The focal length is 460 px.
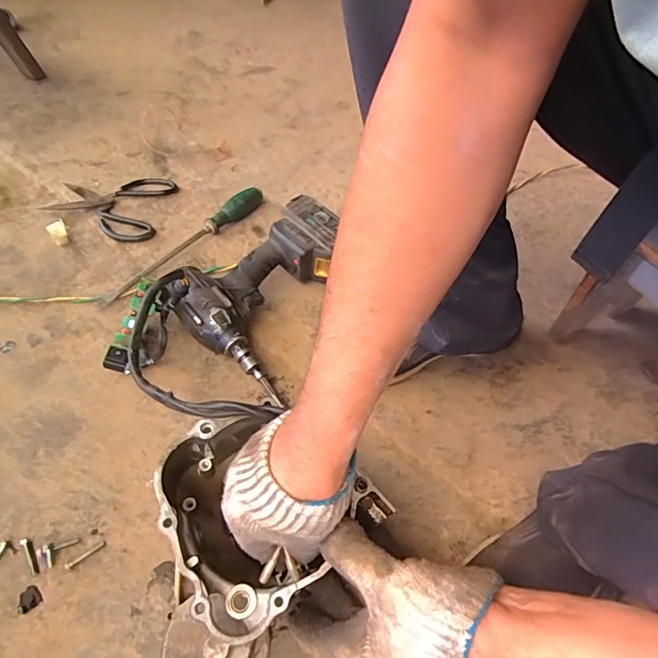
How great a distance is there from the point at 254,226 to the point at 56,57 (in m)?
0.76

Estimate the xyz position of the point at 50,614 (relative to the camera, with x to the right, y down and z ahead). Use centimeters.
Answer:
(-23.4, 23.9, 38.9)

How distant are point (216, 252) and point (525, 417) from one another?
47.1cm

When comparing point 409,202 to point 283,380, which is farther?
point 283,380

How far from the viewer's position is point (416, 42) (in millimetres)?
235

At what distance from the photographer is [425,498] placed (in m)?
0.47

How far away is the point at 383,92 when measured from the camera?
0.25m

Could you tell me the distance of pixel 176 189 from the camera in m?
0.78

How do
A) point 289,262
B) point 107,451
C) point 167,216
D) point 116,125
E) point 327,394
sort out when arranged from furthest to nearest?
point 116,125
point 167,216
point 289,262
point 107,451
point 327,394

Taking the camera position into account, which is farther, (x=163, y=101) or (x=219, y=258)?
(x=163, y=101)

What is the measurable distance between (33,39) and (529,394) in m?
1.29

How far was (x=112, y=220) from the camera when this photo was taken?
709mm

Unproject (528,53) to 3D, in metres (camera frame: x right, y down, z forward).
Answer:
(0.098, -0.136, 0.230)

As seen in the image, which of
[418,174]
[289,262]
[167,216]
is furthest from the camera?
[167,216]

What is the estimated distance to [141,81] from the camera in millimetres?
1033

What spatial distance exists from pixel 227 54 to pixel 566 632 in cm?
131.1

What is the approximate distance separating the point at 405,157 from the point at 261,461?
0.21 m

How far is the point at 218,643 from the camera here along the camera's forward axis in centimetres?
31.0

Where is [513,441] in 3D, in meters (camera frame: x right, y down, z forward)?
(0.204, 0.124, 0.514)

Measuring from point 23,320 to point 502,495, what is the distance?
0.60 metres

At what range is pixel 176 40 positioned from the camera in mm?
1188

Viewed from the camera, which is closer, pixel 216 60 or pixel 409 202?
pixel 409 202

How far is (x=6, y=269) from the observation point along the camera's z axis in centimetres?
63.5
